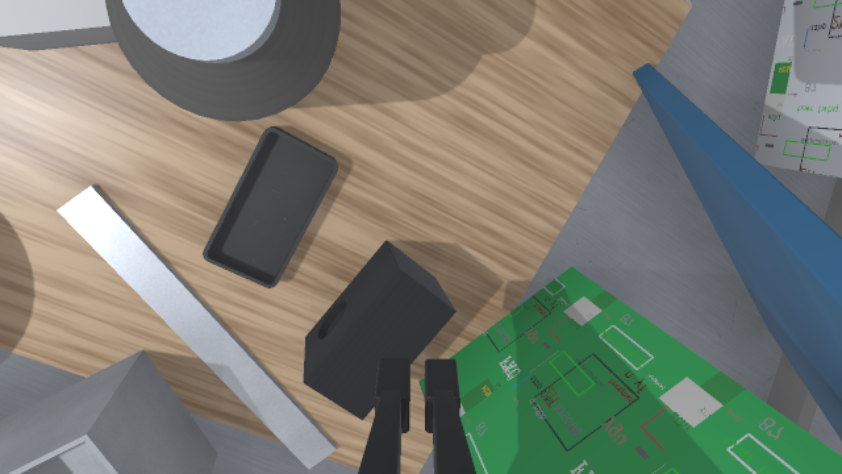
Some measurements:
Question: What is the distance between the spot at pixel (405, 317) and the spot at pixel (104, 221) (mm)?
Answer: 131 mm.

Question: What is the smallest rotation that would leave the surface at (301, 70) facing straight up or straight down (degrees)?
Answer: 56 degrees.

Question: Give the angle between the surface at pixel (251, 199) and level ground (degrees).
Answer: 0 degrees.

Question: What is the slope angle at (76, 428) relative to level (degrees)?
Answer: 90 degrees.

